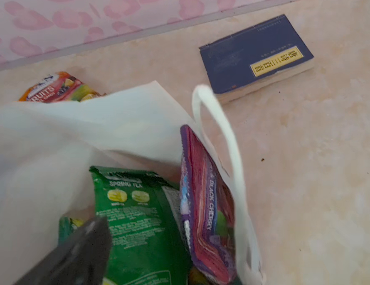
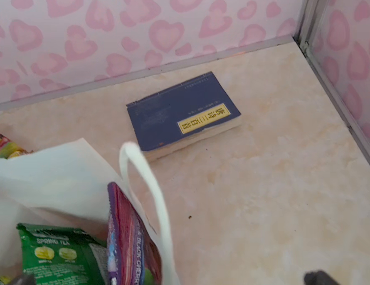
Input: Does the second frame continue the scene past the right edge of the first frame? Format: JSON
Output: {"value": "yes"}
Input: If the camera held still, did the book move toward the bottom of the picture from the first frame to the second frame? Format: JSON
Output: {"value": "yes"}
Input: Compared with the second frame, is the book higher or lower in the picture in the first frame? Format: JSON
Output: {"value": "higher"}
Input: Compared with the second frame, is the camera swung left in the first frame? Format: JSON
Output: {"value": "yes"}
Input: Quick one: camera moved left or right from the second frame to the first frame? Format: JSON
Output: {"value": "left"}
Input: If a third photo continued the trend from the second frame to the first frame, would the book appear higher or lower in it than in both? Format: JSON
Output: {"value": "higher"}
